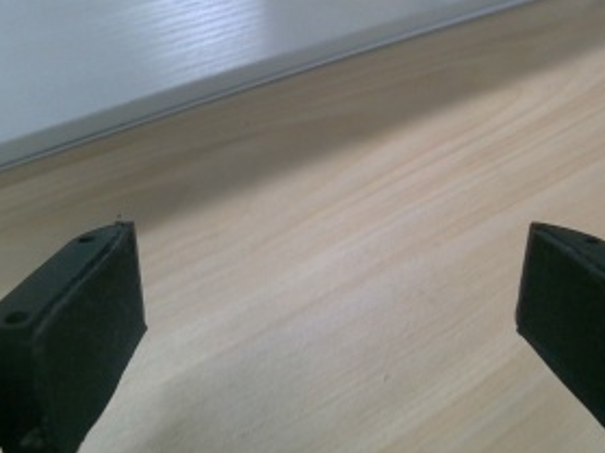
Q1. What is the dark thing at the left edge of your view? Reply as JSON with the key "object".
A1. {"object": "one of my gripper's fingers"}

Q2. How far from the camera would you say the surface at (497, 83) is (millimetres)? Number only.
A2. 226

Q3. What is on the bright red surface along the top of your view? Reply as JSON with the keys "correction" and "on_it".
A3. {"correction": "the surface along the top is pale grey, not bright red", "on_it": "no objects visible, just a bright patch of reflected light"}

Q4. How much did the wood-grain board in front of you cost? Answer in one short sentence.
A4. I can't tell its price from the photo.

